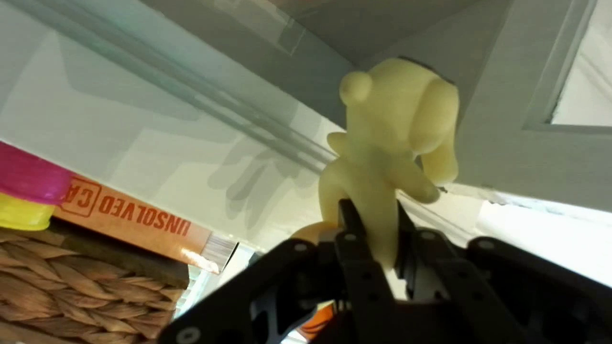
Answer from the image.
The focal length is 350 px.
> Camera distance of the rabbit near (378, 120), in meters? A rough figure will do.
Around 0.14 m.
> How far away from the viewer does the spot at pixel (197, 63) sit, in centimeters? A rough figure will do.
Around 22 cm.
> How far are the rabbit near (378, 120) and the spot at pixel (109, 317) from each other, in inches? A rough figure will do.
Around 11 in.
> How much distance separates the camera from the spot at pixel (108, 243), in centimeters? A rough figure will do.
Around 30 cm.
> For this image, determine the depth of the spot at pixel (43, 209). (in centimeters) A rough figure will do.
Around 25 cm.
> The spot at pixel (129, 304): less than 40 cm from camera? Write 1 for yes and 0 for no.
1
